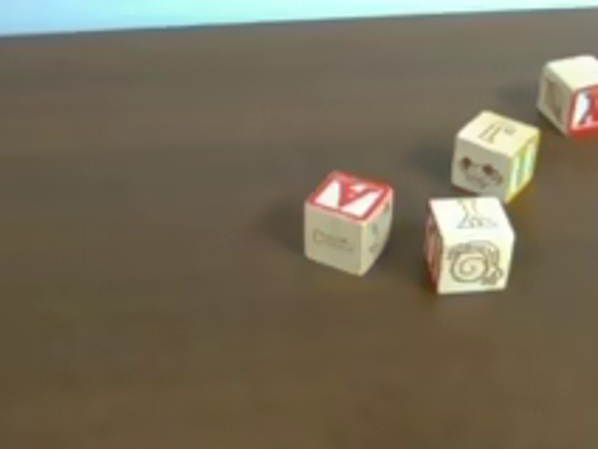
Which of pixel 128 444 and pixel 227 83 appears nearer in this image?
pixel 128 444

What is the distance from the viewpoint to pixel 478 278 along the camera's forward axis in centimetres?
39.0

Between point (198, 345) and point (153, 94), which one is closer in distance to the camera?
point (198, 345)

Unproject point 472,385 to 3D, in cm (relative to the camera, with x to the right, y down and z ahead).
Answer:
(6.7, 6.3, 35.5)

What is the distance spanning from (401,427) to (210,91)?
0.271 metres

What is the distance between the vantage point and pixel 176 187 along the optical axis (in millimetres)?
463

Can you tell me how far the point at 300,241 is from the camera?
0.428 meters

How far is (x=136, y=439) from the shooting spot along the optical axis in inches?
13.09

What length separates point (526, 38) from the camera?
0.604 meters

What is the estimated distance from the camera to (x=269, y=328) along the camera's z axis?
0.380 metres

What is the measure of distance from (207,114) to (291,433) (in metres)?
0.236

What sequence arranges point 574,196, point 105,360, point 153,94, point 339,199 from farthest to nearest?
point 153,94, point 574,196, point 339,199, point 105,360

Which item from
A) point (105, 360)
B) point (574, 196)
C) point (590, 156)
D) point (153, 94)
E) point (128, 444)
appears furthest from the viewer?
point (153, 94)

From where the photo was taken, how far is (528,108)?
1.730 feet

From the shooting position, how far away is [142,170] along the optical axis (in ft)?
1.557

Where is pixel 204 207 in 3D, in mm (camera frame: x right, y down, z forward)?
(-46, -8, 449)

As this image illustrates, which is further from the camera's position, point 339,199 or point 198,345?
point 339,199

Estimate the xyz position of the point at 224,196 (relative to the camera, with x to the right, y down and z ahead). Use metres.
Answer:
(-0.037, -0.014, 0.456)

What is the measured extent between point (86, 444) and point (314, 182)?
0.190m

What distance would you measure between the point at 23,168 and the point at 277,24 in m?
0.218

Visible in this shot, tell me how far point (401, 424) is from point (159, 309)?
0.116 meters

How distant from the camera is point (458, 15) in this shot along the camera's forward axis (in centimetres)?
63.2

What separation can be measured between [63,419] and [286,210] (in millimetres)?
156
